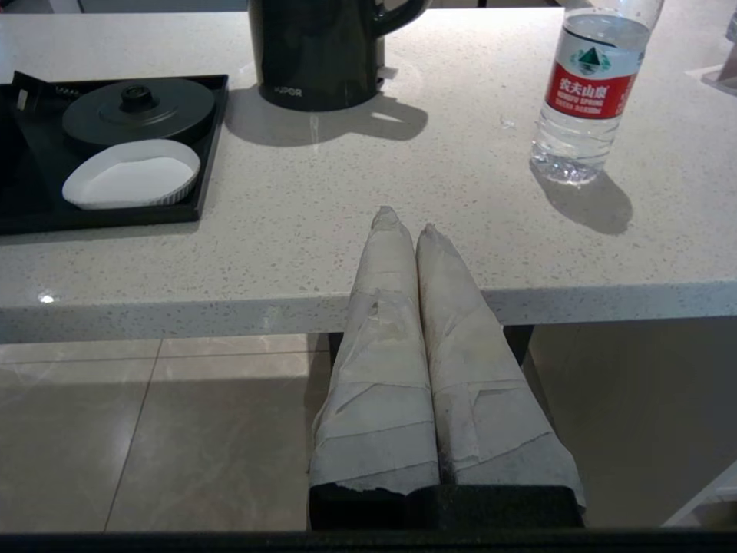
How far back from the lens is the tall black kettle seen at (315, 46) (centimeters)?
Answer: 47 cm.
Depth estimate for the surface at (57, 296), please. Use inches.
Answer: 13 in.
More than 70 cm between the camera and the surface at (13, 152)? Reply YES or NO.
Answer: NO.
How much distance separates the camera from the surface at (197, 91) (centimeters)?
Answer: 48 cm.
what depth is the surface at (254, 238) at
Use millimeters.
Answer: 363 mm.
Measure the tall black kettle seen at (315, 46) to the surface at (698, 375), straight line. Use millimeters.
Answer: 576 mm.
